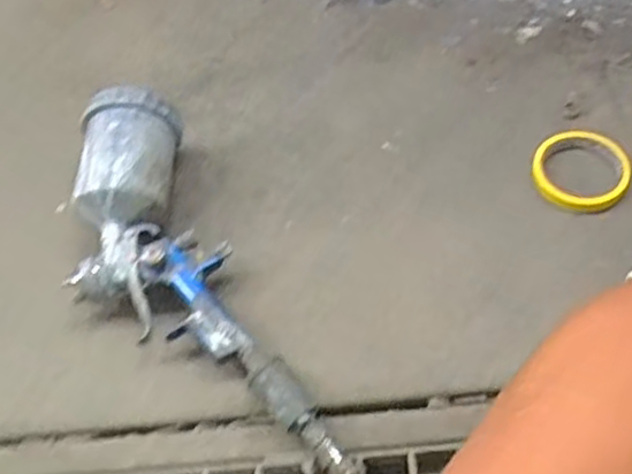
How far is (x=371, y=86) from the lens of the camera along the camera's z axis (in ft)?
2.740

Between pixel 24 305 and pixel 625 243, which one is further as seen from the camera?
pixel 24 305

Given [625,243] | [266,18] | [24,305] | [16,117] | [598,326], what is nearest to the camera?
[598,326]

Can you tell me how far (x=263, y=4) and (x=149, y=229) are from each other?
410mm

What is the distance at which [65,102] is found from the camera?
2.813 ft

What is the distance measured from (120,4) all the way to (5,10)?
15.3cm

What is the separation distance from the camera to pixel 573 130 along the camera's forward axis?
2.406 feet

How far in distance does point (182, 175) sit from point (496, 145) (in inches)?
13.27

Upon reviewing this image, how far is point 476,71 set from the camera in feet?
2.707

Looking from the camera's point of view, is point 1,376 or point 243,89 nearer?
point 1,376

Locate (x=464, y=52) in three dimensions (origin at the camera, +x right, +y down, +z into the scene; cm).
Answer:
(17.5, -21.7, 83.9)

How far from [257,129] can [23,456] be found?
39.6 centimetres

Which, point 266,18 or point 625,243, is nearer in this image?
point 625,243

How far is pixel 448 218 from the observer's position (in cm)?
72.4

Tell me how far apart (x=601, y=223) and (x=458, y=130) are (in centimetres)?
17.9

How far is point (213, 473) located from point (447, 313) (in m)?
0.251

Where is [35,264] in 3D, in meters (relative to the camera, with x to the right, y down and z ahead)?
(-0.292, 0.027, 0.788)

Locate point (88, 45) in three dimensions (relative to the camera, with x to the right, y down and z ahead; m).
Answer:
(-0.285, -0.241, 0.921)

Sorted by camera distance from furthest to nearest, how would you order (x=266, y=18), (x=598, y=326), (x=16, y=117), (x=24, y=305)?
(x=266, y=18)
(x=16, y=117)
(x=24, y=305)
(x=598, y=326)

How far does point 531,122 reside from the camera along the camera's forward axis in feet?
2.522

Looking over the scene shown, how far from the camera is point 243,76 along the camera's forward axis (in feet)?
2.890

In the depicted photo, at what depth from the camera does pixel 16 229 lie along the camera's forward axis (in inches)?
31.56

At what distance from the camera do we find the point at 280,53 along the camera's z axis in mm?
896
